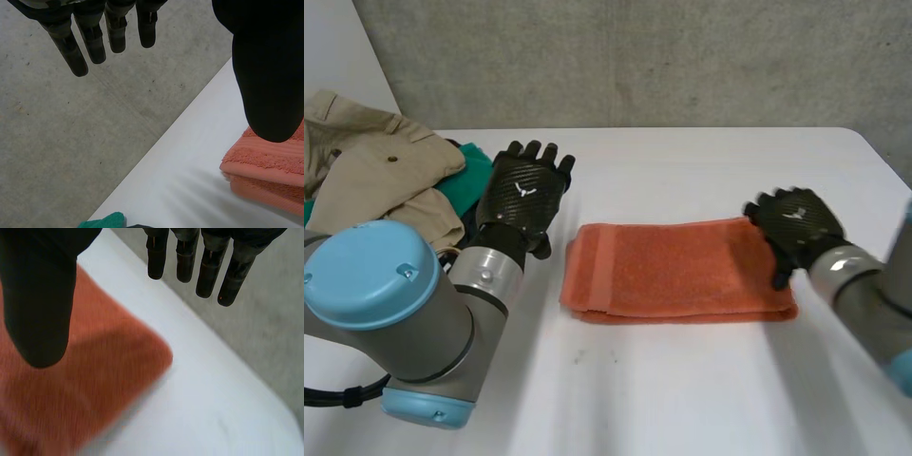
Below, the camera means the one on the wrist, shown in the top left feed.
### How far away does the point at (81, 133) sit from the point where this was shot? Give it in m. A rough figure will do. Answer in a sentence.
The camera is separated from the point at (81, 133) by 0.63 m.

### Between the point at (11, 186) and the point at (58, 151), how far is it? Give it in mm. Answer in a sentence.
In the real scene, the point at (58, 151) and the point at (11, 186) are separated by 163 mm, point to point.

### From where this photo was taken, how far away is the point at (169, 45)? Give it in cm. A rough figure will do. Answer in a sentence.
The z-distance from the camera to the point at (169, 45) is 74 cm.

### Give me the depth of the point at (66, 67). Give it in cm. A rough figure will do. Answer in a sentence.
The point at (66, 67) sits 62 cm from the camera.

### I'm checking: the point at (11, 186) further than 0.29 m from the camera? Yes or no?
Yes

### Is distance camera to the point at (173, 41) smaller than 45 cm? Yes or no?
No

